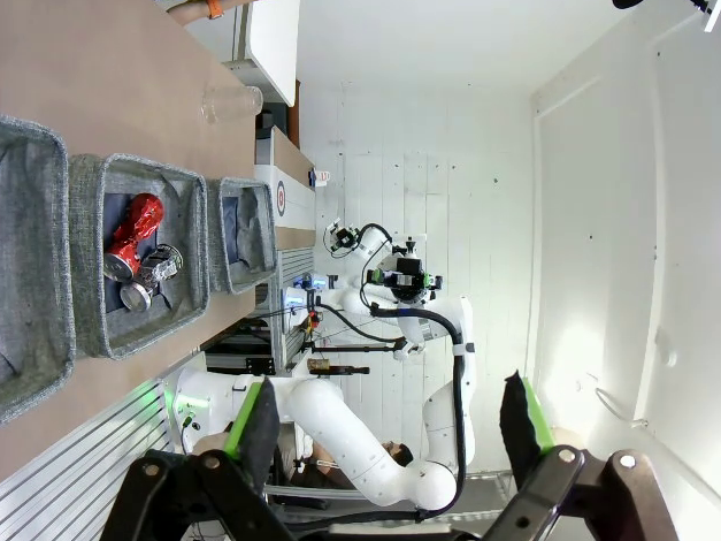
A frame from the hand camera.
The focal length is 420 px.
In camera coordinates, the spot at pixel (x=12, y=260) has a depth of 29.5 cm.
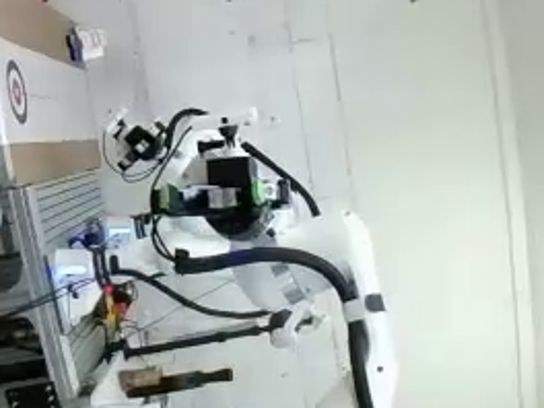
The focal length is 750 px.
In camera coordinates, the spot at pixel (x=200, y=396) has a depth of 388.0 cm.
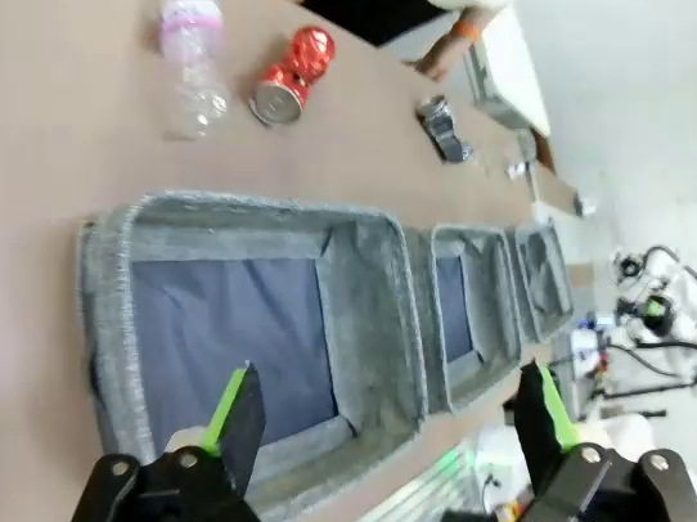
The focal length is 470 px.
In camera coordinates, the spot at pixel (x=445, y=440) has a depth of 62.4 cm.
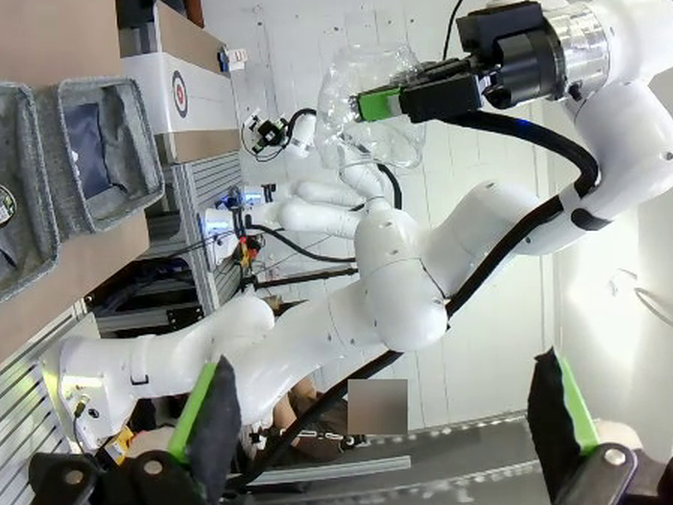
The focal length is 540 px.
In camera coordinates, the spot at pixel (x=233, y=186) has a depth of 272.7 cm.
